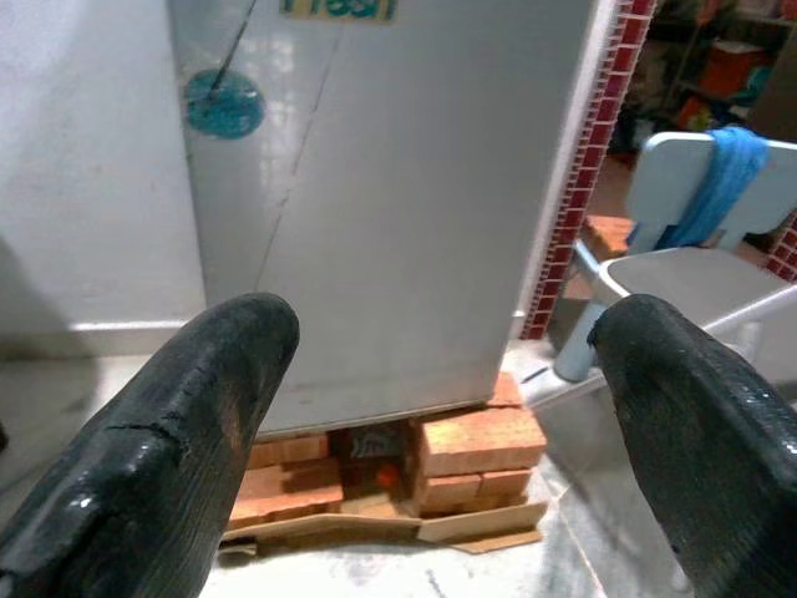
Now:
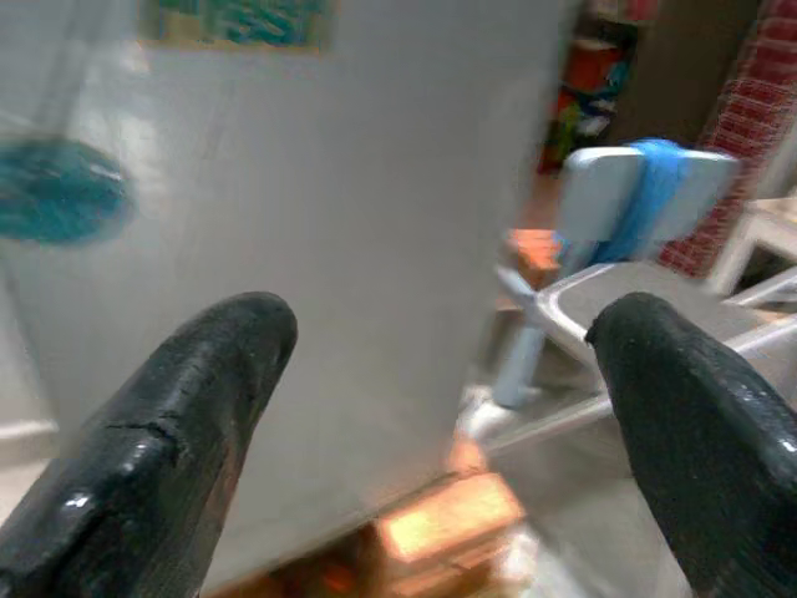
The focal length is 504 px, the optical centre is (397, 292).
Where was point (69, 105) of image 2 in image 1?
[235, 47]
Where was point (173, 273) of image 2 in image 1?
[283, 169]
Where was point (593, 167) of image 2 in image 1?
[658, 149]
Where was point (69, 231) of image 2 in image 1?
[224, 129]
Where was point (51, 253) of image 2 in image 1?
[213, 143]
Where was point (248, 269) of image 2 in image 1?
[333, 175]
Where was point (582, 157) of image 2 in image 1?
[652, 140]
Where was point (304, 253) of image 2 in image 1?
[374, 170]
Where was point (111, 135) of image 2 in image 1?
[256, 68]
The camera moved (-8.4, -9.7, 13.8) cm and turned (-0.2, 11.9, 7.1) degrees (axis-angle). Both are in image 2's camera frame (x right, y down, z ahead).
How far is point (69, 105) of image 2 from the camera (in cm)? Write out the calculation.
In image 1: (235, 47)
Lens distortion: small
With the camera's turn undone = (235, 47) rotated by (0.2, -11.9, -7.1) degrees = (75, 50)
Disparity in y = 50 − 105 = -55 px
Pixels from centre = 50 − 292 = -242 px
Depth = (focal length × move down − pixels from centre × move ahead) ÷ disparity = (504 × (-9.7) − (-242) × 13.8) ÷ (-55) = (-4888.8 − (-3339.6)) ÷ (-55) = -1549.2 ÷ (-55) = 28.2 cm
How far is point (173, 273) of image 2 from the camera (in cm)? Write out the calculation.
In image 1: (283, 169)
Lens distortion: small
With the camera's turn undone = (283, 169) rotated by (0.2, -11.9, -7.1) degrees = (150, 181)
Disparity in y = 181 − 273 = -92 px
Pixels from centre = 181 − 292 = -111 px
Depth = (focal length × move down − pixels from centre × move ahead) ÷ disparity = (504 × (-9.7) − (-111) × 13.8) ÷ (-92) = (-4888.8 − (-1531.8)) ÷ (-92) = -3357 ÷ (-92) = 36.5 cm
